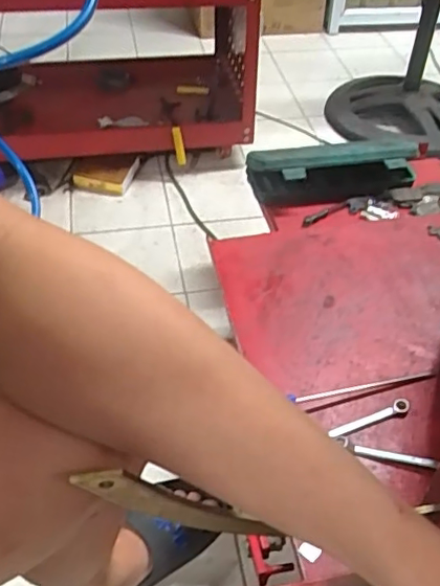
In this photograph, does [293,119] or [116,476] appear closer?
[116,476]

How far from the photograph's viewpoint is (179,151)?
4.286 feet

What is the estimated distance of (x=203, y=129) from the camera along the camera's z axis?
4.135ft

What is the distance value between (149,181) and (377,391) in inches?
29.94

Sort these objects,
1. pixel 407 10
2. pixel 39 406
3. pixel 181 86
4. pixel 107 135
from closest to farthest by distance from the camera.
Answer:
pixel 39 406 → pixel 107 135 → pixel 181 86 → pixel 407 10

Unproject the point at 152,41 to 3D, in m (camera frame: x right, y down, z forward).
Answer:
(-0.198, -0.746, 1.801)

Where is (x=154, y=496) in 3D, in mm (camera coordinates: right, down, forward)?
(-31, 98, 282)

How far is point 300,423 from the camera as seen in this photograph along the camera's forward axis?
10.41 inches

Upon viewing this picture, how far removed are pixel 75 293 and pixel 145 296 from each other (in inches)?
1.25

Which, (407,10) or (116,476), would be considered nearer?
(116,476)

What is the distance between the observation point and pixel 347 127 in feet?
4.666

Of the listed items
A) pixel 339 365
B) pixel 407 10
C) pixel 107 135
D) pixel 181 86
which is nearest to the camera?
pixel 339 365

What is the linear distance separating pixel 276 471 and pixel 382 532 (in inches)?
2.04

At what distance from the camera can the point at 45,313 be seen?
0.854 feet

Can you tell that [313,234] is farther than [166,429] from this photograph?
Yes

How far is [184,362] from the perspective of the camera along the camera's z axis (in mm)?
267

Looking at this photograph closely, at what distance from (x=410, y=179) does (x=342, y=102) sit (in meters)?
0.548

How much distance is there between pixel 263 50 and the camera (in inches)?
66.63

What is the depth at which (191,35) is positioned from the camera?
176.2 cm

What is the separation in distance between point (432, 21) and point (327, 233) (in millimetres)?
677

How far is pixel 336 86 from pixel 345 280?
35.79 inches

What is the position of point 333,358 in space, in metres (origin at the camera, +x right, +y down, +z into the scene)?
(0.145, 0.083, 0.745)

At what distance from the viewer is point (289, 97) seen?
1522 mm
